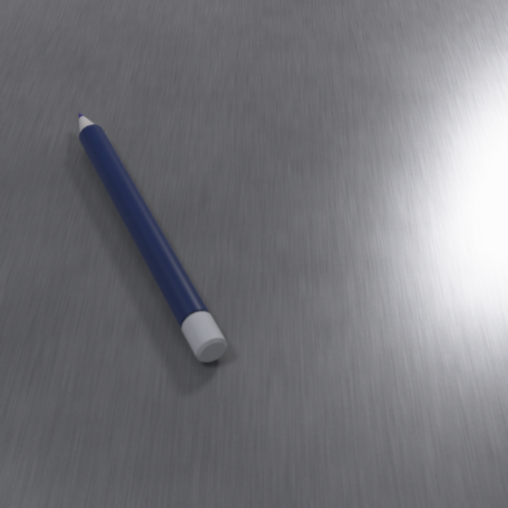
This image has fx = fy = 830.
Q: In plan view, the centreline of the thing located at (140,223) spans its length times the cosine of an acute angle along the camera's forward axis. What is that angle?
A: Approximately 27 degrees
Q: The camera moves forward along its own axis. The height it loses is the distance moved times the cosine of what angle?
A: Approximately 45 degrees
